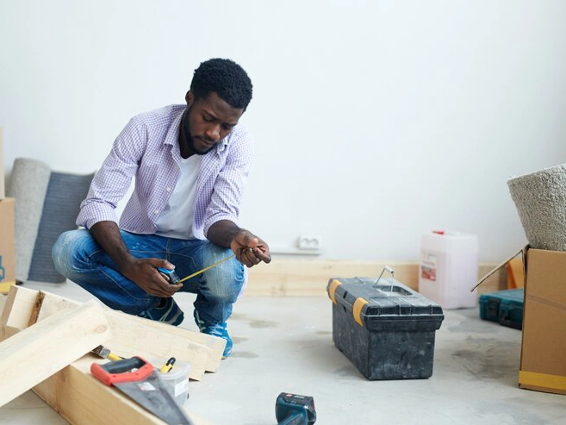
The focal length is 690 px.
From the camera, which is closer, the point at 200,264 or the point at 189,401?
the point at 189,401

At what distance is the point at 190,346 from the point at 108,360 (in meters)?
0.32

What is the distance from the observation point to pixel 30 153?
3.61m

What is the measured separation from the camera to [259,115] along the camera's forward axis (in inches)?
143

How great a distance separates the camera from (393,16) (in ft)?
12.0

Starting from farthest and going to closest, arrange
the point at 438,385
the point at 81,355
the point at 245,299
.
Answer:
1. the point at 245,299
2. the point at 438,385
3. the point at 81,355

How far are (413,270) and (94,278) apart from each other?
1891 millimetres

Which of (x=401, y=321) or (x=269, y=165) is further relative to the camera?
(x=269, y=165)

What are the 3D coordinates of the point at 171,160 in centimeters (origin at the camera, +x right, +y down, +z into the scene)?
(-39, -18, 240)

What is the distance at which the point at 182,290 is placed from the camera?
8.16 ft

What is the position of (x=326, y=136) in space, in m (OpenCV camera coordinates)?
(0.23, -0.40, 3.67)

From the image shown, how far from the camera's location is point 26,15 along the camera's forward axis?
138 inches

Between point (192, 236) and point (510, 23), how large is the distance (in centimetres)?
225

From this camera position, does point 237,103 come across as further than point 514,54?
No

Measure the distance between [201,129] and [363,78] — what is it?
1.63 metres

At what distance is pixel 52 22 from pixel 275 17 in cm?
113

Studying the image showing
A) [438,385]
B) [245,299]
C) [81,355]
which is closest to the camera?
[81,355]

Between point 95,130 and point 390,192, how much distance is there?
5.22 ft

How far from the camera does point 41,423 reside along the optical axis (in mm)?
1743

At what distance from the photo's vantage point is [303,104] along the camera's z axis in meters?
3.64

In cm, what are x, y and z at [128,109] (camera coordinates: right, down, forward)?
(-79, -53, 357)

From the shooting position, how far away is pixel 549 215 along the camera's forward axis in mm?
2151

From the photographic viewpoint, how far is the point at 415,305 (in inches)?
86.7
